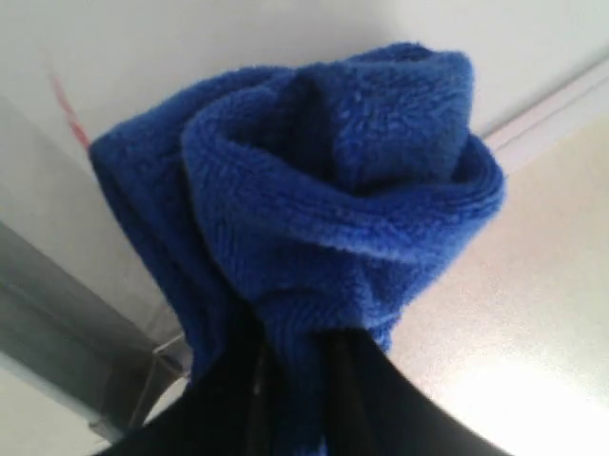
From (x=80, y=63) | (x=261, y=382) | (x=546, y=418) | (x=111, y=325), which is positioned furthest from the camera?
(x=546, y=418)

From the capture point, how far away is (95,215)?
0.13m

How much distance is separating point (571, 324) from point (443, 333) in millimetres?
50

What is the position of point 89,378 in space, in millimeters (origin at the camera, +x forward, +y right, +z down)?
(161, -73, 59)

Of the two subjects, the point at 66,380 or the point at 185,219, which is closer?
the point at 185,219

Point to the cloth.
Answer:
[324,199]

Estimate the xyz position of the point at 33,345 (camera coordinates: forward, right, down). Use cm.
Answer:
(15.1, -8.6, 4.4)

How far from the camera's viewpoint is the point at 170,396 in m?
0.17

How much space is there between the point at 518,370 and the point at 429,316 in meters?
0.05

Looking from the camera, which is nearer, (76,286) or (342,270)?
(342,270)

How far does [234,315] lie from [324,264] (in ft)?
0.08

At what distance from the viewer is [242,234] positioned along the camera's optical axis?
92 millimetres

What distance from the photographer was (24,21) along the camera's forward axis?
10.2 cm

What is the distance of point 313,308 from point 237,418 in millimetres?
27

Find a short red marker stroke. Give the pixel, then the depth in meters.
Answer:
[66, 106], 0.113 meters

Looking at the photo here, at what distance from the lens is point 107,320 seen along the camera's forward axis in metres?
0.15

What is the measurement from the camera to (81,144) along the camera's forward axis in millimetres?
118

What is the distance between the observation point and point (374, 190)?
9.5 centimetres

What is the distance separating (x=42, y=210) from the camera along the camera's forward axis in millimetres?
126
